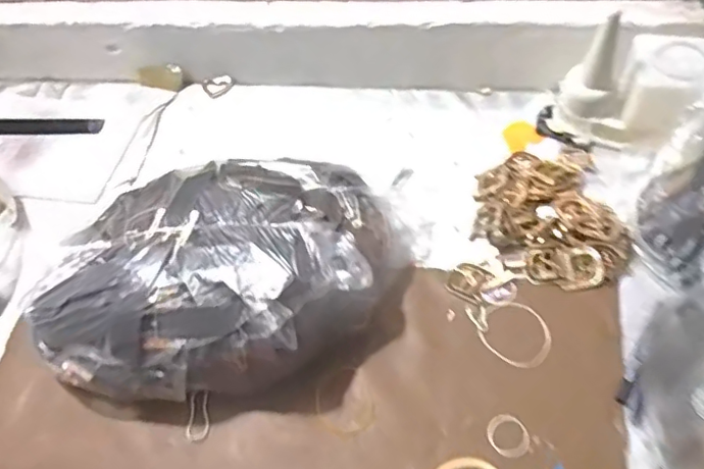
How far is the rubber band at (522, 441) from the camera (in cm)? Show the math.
Opposite edges: (486, 436), (530, 436)
True size: about 4.5 cm
Size in pixels = 530 - 486 = 44 px
Focal length: about 580 px
Distance from the camera = focal length * true size / size in pixels = 580 * 4.5 / 44 = 59.3 cm
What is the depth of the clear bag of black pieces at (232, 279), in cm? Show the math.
Opposite edges: (29, 303), (392, 260)
True size: about 41.1 cm
Size in pixels = sqrt((392 - 29)^2 + (303 - 260)^2) = 366 px
Distance from the camera = focal length * true size / size in pixels = 580 * 41.1 / 366 = 65.1 cm
